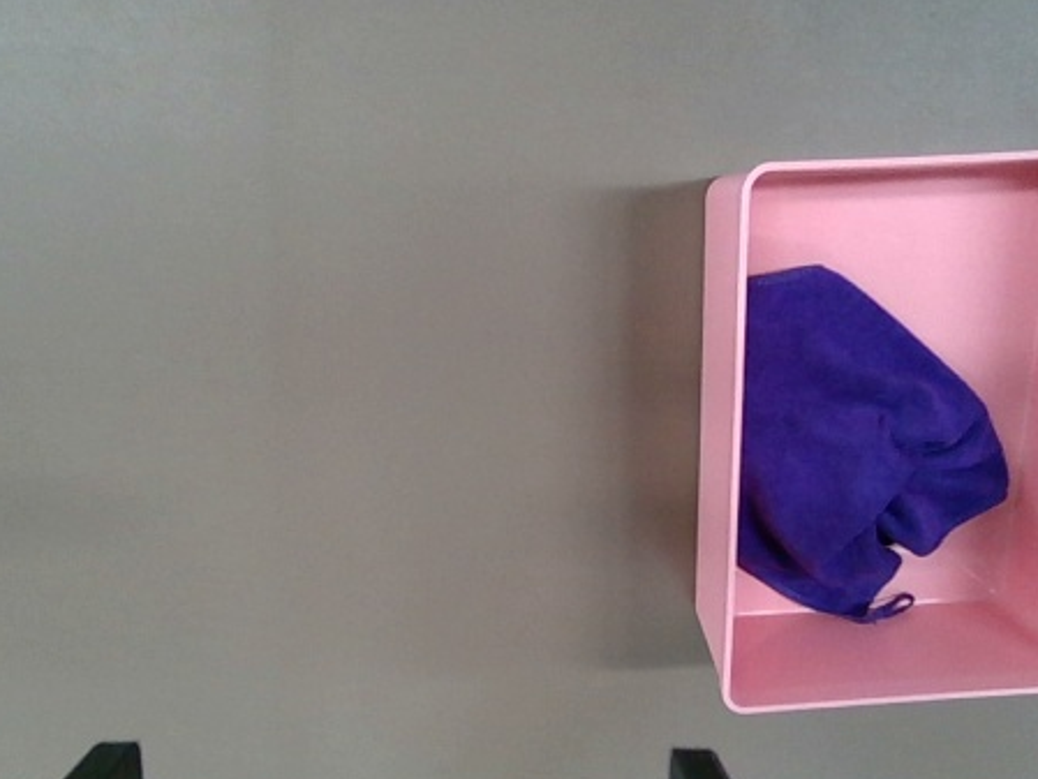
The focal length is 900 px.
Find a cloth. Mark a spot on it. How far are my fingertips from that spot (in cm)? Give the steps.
Where the fingertips would meet: at (416, 768), depth ≈ 16.4 cm
Cloth: at (872, 449), depth ≈ 57.2 cm
Ahead = object depth - fingertip depth = 57.2 - 16.4 = 40.8 cm
Right of the fingertips ≈ 26.6 cm
Down from the fingertips ≈ -5.5 cm
Distance = sqrt(ahead^2 + right^2 + down^2) = sqrt(40.8^2 + 26.6^2 + (-5.5)^2) = 49.0 cm
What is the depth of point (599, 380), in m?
0.58
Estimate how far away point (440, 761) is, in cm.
66.9
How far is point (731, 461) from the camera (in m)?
0.50
